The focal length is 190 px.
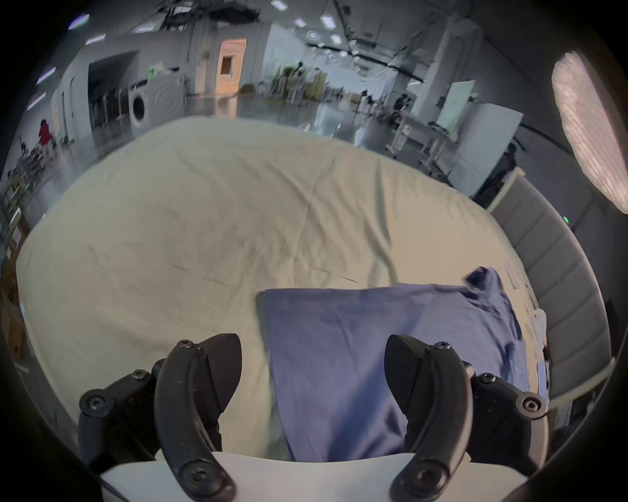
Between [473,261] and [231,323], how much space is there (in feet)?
1.97

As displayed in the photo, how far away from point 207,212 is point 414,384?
357 millimetres

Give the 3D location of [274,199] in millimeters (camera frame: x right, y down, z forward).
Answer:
(-79, -105, 355)

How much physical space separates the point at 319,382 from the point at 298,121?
3605mm

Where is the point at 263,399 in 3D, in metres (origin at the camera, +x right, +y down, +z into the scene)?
(-0.053, 0.155, 0.149)

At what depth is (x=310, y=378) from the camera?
6.85 inches

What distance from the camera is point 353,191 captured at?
44.8 centimetres

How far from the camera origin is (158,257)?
0.710 feet

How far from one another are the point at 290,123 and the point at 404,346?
3403mm

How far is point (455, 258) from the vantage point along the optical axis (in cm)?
39.4

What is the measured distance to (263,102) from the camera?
144.30 inches

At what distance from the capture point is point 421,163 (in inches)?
114.02

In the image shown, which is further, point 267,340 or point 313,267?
point 313,267

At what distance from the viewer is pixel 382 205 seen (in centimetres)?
44.2

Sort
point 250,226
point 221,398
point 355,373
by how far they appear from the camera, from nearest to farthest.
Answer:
point 221,398, point 355,373, point 250,226

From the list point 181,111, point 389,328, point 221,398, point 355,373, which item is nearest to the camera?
point 221,398

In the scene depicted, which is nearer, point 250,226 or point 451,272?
point 250,226

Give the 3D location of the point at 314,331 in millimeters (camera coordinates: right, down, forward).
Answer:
(1, 96, 210)

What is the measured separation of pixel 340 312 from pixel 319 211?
204mm

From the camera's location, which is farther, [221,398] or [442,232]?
[442,232]

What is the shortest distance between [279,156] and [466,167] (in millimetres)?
3300

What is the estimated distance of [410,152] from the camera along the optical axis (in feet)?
10.97

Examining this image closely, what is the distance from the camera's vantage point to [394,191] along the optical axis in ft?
1.72
